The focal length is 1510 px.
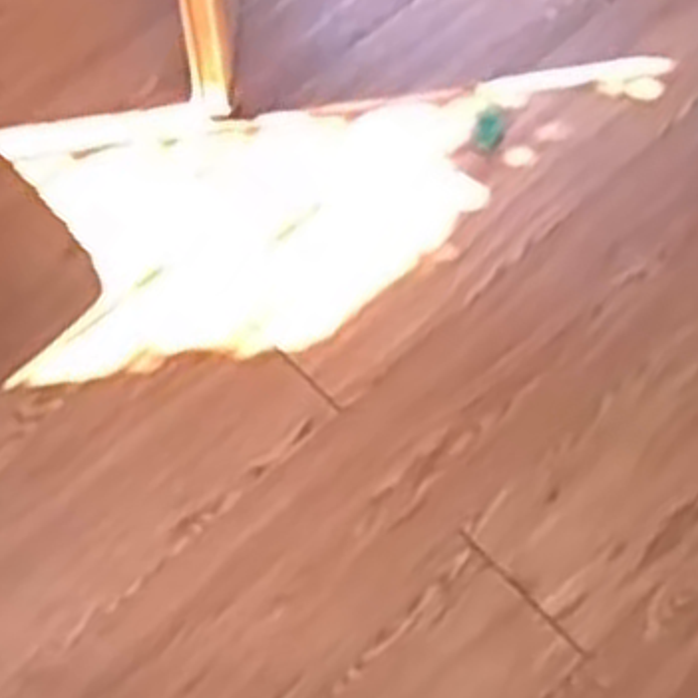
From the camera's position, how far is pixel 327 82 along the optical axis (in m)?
1.73

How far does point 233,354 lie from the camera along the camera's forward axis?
1.59 m

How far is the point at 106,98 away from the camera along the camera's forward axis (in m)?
1.77

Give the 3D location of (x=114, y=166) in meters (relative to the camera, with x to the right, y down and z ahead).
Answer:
(-0.265, -0.206, 1.680)

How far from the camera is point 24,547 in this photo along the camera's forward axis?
151.1cm

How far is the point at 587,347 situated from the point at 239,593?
441mm

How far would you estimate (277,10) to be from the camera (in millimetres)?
1769

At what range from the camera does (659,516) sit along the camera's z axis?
152.5cm

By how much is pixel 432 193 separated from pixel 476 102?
0.13 m

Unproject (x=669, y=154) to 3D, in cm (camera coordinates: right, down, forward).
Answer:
(35.5, -21.7, 168.7)

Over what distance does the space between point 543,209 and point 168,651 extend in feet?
2.02

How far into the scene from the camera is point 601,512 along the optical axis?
1.53 metres

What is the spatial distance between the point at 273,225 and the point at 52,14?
1.310 feet

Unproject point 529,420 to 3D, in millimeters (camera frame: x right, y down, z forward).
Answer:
(183, 71, 1560)

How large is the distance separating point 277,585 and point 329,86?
0.59 m

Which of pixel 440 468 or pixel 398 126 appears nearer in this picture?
pixel 440 468

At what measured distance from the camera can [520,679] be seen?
1.46 metres

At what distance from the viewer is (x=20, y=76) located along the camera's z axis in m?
1.76

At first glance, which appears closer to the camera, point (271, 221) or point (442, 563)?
point (442, 563)

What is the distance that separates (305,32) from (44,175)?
351 millimetres
